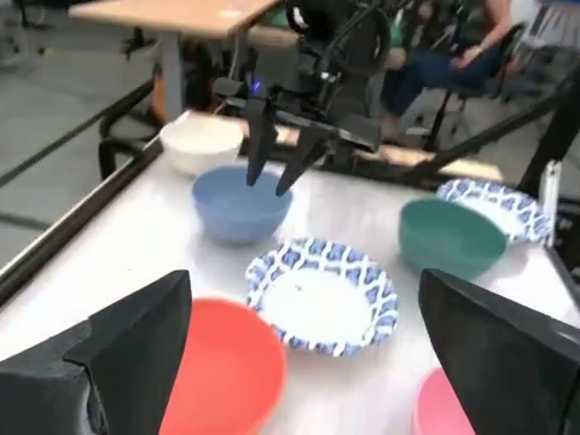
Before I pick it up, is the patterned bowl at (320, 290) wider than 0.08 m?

Yep.

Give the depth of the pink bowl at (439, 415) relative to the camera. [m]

0.368 m.

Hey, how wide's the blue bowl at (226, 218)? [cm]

14.4 cm.

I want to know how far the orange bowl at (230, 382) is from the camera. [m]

0.396 m.

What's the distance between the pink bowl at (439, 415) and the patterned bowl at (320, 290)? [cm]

20.6 cm.

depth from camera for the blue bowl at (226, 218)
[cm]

53.0 cm.

